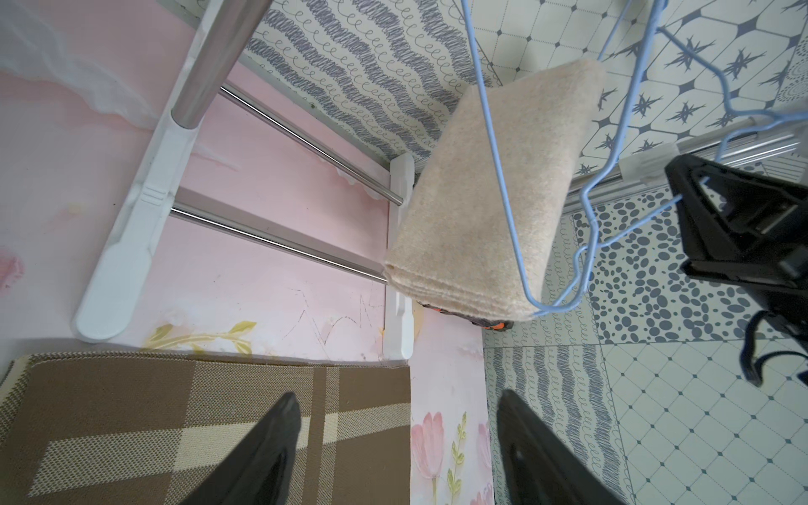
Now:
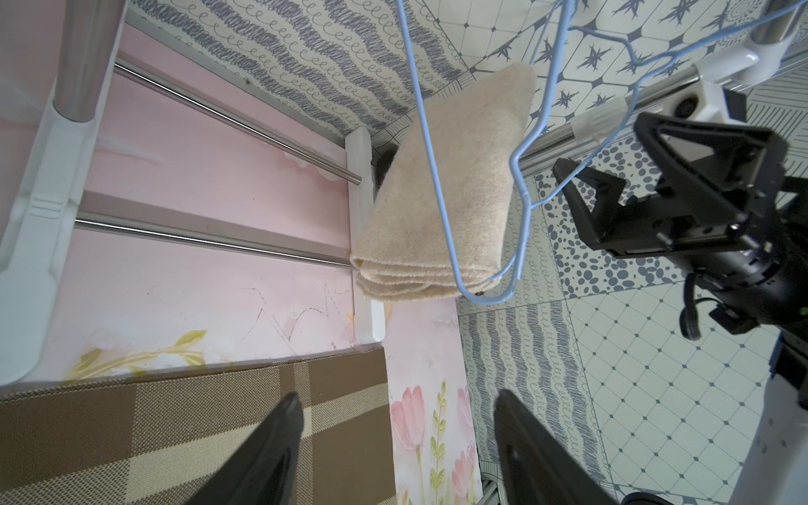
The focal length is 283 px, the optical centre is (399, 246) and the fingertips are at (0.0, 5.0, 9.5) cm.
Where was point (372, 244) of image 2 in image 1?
[405, 251]
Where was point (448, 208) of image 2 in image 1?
[491, 230]
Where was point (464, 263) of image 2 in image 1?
[505, 297]
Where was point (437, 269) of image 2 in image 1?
[474, 295]
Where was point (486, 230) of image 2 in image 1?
[531, 262]
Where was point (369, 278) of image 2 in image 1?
[401, 286]
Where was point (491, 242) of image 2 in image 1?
[535, 276]
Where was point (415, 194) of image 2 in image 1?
[454, 202]
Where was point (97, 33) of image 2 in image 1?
[225, 56]
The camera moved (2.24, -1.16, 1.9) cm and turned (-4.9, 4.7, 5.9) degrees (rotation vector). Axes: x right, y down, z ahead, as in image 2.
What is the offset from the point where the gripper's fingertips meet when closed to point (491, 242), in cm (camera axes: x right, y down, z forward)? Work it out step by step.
Same point in image 1: (535, 276)
Lens distortion: small
Corrected for the turn = (535, 276) rotated by (4.9, -4.7, -5.9) degrees = (508, 239)
Shift in x = 508 − 491 = 17 px
Pixels from centre = 508 − 399 = 109 px
Depth = (focal length × move right − pixels from centre × move ahead) / shift = (283 × 2.24 − 109 × 1.9) / 17 = (633.92 − 207.1) / 17 = 426.82 / 17 = 25.1 cm
Right of the camera = (x − centre x) × depth / focal length = (491 − 399) × 25.1 / 283 = 8.2 cm
Down from the camera = (y − centre y) × depth / focal length = (242 − 246) × 25.1 / 283 = -0.4 cm
From the fingertips = (right, down, depth) − fingertips = (8.2, -0.4, 25.1) − (0.0, 5.0, 9.5) = (8.2, -5.4, 15.6) cm
Is that point where the fingertips would close? no
